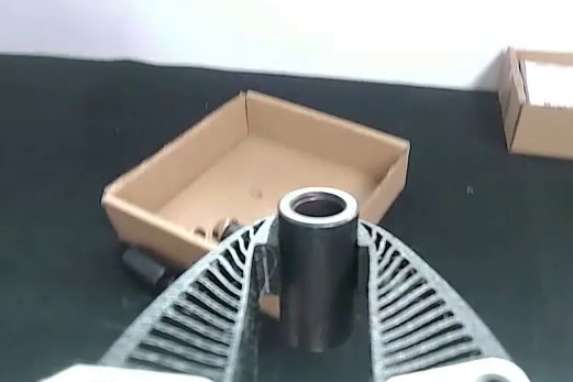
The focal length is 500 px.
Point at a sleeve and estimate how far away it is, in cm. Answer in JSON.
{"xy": [317, 276], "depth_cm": 11.8}
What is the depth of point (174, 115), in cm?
52.4
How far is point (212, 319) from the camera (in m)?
0.092
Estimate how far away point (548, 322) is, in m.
0.307
